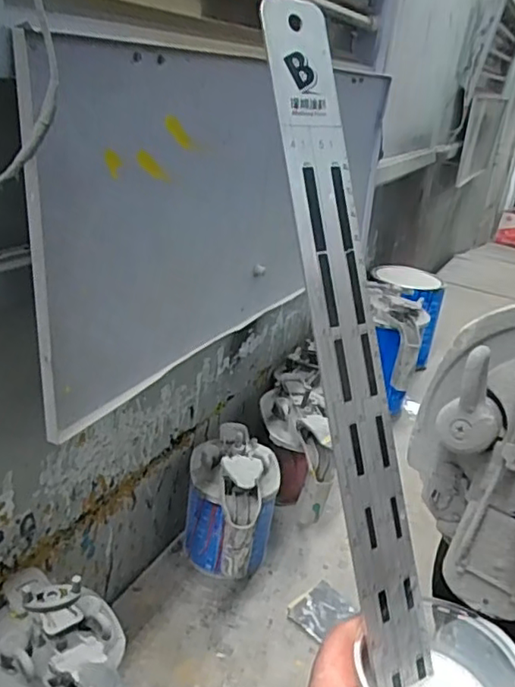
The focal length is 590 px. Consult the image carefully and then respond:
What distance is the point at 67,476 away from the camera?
1.788ft

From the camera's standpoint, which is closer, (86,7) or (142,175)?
(86,7)

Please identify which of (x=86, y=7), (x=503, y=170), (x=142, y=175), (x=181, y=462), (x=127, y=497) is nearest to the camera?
(x=86, y=7)

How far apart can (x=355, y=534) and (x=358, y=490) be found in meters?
0.017

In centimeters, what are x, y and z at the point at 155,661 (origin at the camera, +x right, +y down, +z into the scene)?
(-10.5, 32.8, 60.5)

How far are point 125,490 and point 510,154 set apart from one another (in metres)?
2.130

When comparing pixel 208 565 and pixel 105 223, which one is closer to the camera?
pixel 105 223

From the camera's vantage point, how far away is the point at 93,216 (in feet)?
1.288

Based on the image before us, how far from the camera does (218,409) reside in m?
0.790

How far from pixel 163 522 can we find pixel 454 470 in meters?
0.533

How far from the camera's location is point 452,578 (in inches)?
9.68

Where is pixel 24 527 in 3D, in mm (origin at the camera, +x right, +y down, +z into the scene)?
(-203, 160, 510)

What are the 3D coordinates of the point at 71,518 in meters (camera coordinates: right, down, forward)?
(-0.179, 0.169, 0.565)

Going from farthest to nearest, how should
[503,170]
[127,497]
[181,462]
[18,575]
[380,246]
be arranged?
1. [503,170]
2. [380,246]
3. [181,462]
4. [127,497]
5. [18,575]

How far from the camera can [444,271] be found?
6.055 feet

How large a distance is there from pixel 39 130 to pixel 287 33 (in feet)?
0.368

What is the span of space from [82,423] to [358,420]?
250mm

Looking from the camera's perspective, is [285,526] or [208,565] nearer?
[208,565]

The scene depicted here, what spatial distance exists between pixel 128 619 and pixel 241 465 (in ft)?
0.694

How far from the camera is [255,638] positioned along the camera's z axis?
0.646 metres

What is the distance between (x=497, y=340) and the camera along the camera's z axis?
247 millimetres

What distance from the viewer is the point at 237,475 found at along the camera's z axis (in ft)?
2.019

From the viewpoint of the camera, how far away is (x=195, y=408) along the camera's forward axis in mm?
724
